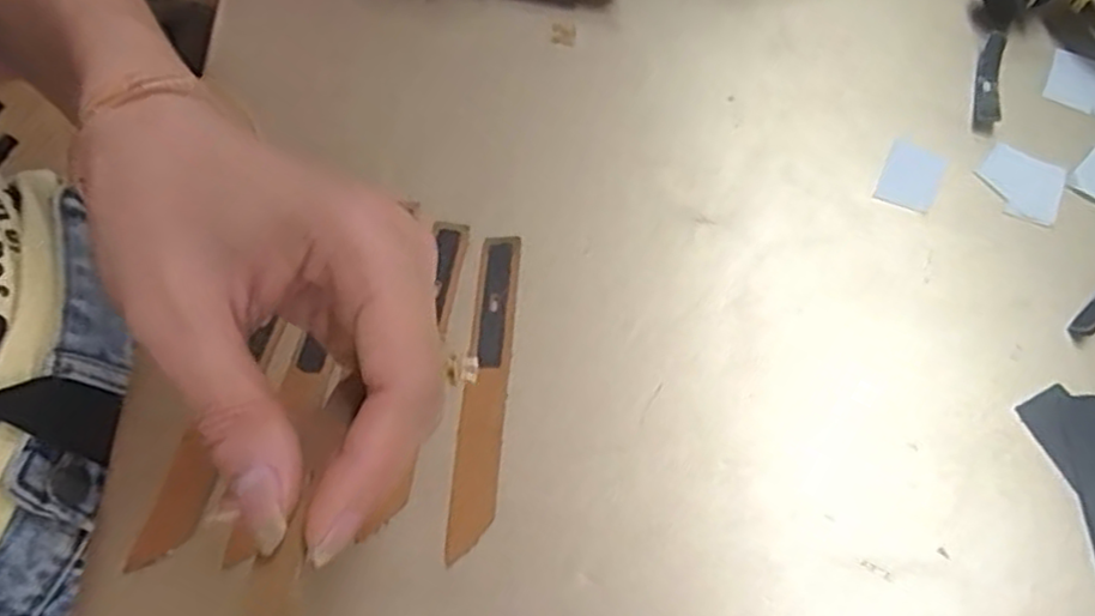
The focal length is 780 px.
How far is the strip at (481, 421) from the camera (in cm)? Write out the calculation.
Edges: (496, 238), (467, 553)
Actual size ~ 12.2 cm
Apparent size = sqrt((496 - 467)**2 + (553 - 238)**2) = 316 px
Depth = focal length * actual size / apparent size = 780 * 12.2 / 316 = 30.1 cm
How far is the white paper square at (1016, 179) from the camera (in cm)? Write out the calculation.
Edges: (976, 167), (1061, 203)
Actual size ~ 4.0 cm
Apparent size = sqrt((1061 - 976)**2 + (203 - 167)**2) = 92 px
Depth = focal length * actual size / apparent size = 780 * 4.0 / 92 = 33.9 cm
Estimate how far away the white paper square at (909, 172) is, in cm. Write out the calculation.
Edges: (922, 147), (898, 208)
Actual size ~ 2.9 cm
Apparent size = sqrt((922 - 898)**2 + (208 - 147)**2) = 66 px
Depth = focal length * actual size / apparent size = 780 * 2.9 / 66 = 34.3 cm
